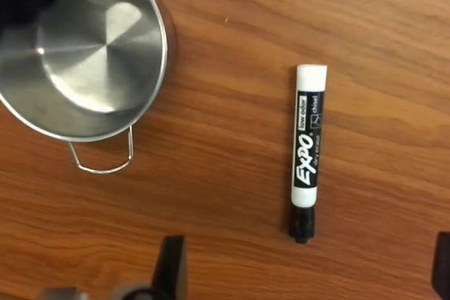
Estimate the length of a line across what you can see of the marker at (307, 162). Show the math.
Actual size ≈ 12.0 cm
Edge pixels: (303, 243), (312, 64)
Size in the image = √((312 − 303)² + (243 − 64)²) = 179 px
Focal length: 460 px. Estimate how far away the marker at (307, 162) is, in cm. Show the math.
Distance from the camera = focal length × actual size ÷ size in the image = 460 × 12.0 ÷ 179 = 30.8 cm
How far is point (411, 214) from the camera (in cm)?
33.0
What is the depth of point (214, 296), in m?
0.354
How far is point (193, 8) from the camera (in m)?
0.286
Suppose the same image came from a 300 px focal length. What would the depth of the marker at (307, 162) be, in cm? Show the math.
Distance from the camera = focal length × actual size ÷ size in the image = 300 × 12.0 ÷ 179 = 20.1 cm
